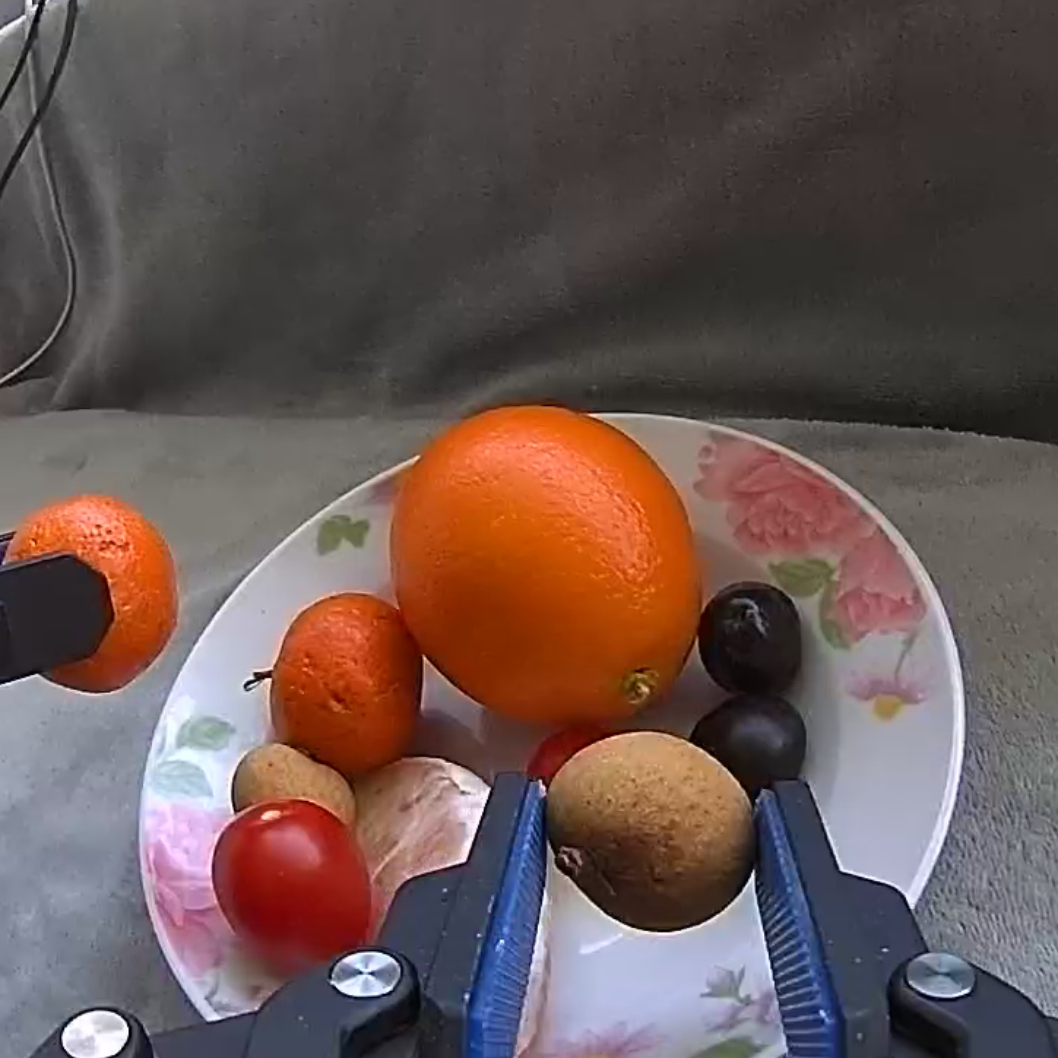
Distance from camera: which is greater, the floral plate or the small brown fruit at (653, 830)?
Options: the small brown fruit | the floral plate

the floral plate

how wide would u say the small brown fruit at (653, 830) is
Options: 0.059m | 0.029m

0.029m

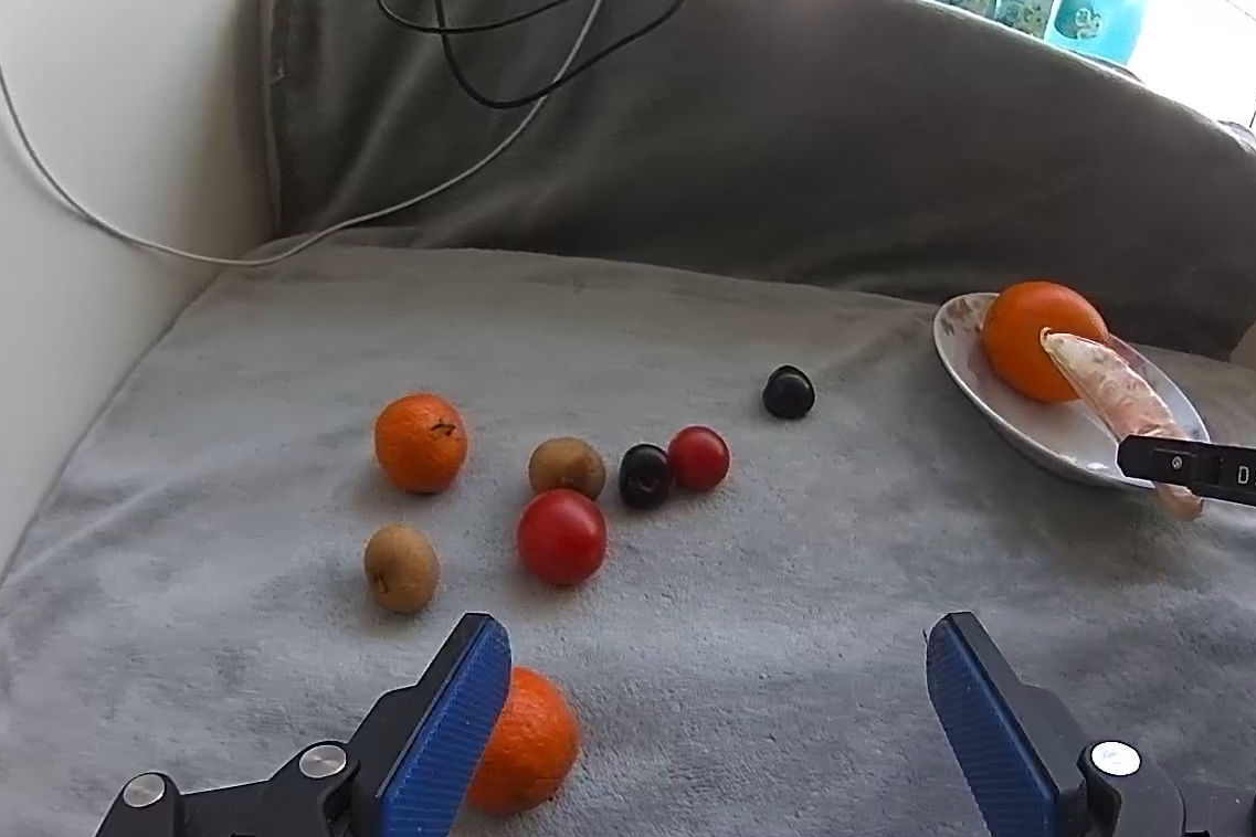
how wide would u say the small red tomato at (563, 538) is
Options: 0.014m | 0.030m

0.030m

